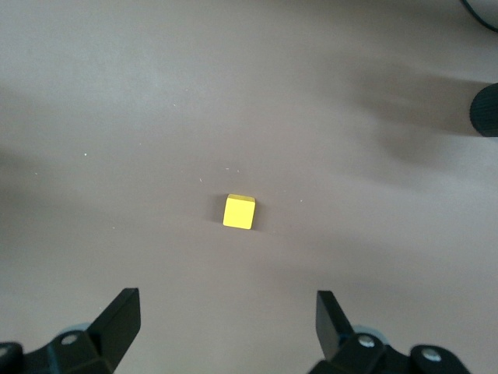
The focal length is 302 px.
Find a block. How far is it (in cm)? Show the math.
Position in the image: (239, 212)
Edge pixels: (224, 209), (254, 214)
Apparent size = √((254 − 224)² + (214 − 209)²) = 30 px
Physical size ≈ 5.4 cm
Distance = focal length × physical size ÷ apparent size = 302 × 5.4 ÷ 30 = 54.4 cm
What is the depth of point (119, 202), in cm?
57.1
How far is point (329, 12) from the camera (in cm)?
52.1
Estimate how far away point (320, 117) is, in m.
0.547
